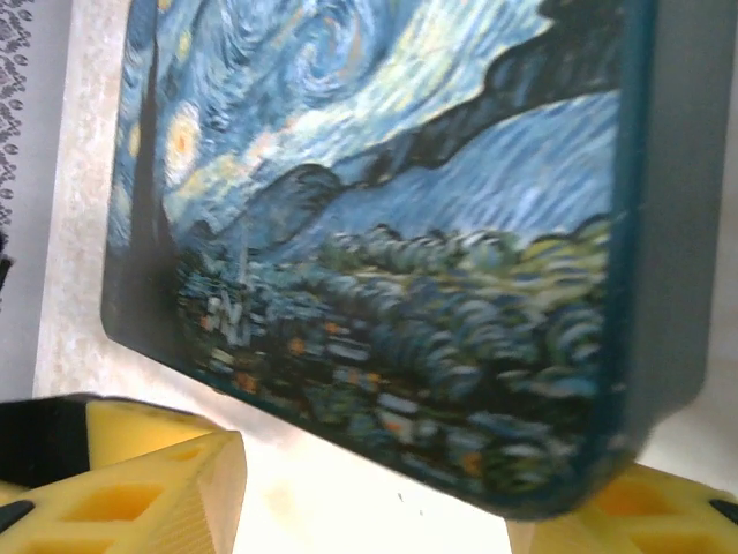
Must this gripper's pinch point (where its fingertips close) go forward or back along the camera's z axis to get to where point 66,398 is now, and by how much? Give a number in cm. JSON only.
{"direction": "forward", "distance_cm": 7.5}

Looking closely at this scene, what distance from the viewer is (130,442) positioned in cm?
16.1

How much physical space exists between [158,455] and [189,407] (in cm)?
20.9

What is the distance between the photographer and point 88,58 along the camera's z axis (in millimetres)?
506

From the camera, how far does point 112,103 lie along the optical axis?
1.401 feet

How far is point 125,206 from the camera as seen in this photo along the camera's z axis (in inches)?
5.93

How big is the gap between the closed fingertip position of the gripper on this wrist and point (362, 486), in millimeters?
86

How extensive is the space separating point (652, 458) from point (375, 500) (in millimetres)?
95

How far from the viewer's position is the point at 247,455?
0.734 ft

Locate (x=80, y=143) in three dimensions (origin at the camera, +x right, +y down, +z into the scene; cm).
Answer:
(-32.5, -15.5, 50.4)

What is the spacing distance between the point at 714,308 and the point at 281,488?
178mm

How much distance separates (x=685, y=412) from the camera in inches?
4.00

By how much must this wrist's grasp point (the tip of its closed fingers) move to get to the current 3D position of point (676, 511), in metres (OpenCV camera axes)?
(0.041, -0.004, -0.032)

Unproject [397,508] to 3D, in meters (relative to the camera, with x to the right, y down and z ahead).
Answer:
(0.010, 0.079, 0.157)

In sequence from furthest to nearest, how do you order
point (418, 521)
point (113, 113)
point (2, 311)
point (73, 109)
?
point (2, 311)
point (73, 109)
point (113, 113)
point (418, 521)

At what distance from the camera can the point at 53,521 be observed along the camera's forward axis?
6.1cm

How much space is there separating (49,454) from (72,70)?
56.9 cm

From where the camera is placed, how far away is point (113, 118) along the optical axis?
1.382 ft

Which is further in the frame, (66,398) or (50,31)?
(50,31)

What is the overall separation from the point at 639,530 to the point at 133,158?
0.160m

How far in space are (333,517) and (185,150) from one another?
0.475ft

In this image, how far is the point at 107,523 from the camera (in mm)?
60

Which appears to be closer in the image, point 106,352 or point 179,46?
point 179,46

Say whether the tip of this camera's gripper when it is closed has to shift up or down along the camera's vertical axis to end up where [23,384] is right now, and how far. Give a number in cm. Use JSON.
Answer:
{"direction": "down", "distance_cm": 10.6}

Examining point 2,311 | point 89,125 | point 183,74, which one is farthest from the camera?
point 2,311

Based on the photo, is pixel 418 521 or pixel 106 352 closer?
pixel 418 521

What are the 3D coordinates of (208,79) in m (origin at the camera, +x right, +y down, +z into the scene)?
(-0.040, -0.051, 0.112)
